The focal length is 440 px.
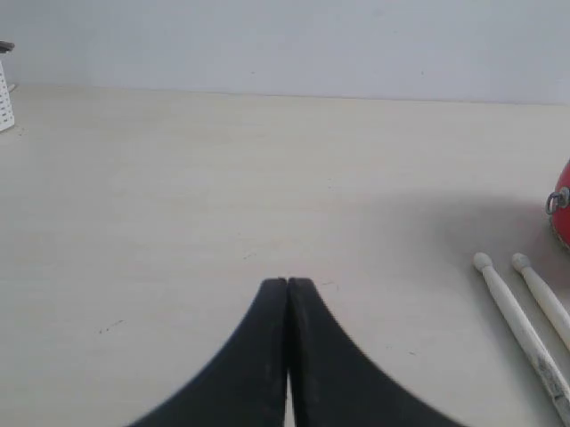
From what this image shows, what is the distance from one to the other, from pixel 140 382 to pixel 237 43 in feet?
1.587

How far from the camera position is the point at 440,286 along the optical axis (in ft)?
1.200

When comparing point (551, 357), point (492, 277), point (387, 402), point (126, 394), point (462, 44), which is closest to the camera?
point (387, 402)

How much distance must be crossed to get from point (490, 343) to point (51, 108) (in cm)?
59.0

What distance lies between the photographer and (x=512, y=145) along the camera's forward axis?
57.4 centimetres

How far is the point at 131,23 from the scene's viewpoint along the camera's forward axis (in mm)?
615

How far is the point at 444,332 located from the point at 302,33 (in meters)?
0.452

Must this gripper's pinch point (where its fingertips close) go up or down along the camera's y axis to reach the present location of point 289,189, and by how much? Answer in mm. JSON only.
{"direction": "up", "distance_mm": 37}

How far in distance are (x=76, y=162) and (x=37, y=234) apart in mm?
123

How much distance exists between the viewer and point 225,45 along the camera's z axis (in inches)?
24.94

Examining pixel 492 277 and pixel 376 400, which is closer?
pixel 376 400

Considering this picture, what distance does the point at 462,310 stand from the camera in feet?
1.134

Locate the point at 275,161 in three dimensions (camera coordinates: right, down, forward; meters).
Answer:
(-0.009, -0.038, 0.517)

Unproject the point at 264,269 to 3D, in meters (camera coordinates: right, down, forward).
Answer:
(-0.016, 0.064, 0.372)

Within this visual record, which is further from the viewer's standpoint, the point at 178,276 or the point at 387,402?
the point at 178,276

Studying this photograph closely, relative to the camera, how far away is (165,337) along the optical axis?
0.314 m

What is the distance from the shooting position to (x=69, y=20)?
0.612m

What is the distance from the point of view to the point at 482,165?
20.78 inches

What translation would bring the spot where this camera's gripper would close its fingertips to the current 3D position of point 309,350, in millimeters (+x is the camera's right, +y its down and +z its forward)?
(3, -3, -39)

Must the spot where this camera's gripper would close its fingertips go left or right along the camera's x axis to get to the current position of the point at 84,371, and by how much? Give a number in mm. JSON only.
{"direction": "left", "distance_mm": 132}

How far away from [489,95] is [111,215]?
571 mm

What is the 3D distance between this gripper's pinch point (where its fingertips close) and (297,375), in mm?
35

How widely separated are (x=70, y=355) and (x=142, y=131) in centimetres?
32.6

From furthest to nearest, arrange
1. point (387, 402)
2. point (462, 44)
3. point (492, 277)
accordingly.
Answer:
point (462, 44)
point (492, 277)
point (387, 402)

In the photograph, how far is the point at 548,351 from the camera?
0.321m

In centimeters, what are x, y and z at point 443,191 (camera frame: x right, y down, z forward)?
(17.4, -0.2, 48.0)
